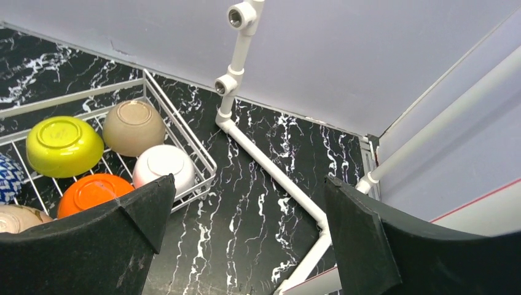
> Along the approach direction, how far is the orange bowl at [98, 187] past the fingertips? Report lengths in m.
0.132 m
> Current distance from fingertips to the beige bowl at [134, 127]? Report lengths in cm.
39.6 cm
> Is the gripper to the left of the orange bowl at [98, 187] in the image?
no
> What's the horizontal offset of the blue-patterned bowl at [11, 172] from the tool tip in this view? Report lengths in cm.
left by 36.8 cm
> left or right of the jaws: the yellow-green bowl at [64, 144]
left
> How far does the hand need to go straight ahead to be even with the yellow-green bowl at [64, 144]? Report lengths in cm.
20.0 cm
